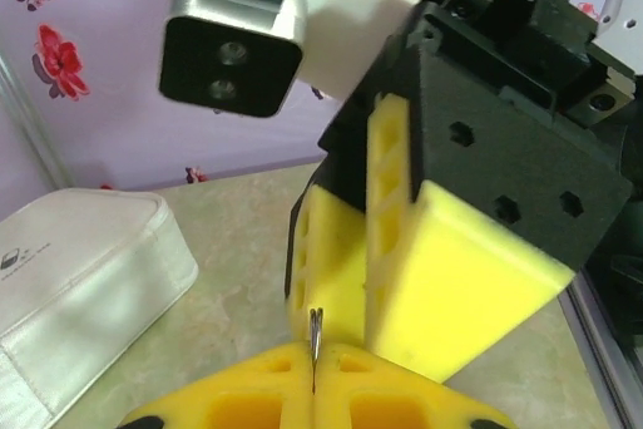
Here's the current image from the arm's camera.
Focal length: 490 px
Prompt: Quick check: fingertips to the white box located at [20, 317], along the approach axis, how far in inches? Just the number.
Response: 8.2

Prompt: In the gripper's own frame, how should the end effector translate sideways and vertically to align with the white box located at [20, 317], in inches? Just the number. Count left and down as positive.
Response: (9.0, 8.1)

